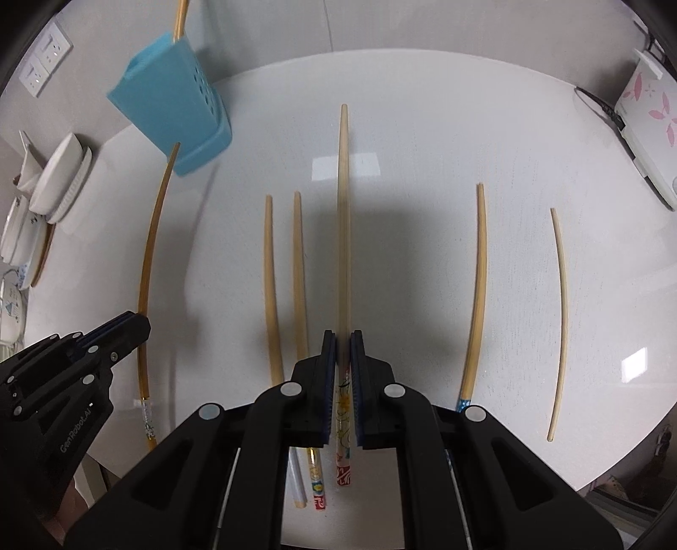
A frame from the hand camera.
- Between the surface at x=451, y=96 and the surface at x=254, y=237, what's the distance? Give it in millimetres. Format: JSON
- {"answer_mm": 256}
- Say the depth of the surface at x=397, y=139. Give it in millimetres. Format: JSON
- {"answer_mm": 206}
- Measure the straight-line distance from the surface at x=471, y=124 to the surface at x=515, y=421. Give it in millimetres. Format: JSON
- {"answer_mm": 264}
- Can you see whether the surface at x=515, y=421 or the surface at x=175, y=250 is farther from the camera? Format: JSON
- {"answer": "surface at x=175, y=250"}
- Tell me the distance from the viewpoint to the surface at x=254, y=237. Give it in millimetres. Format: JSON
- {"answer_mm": 191}
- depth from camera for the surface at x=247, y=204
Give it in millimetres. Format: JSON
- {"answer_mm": 201}
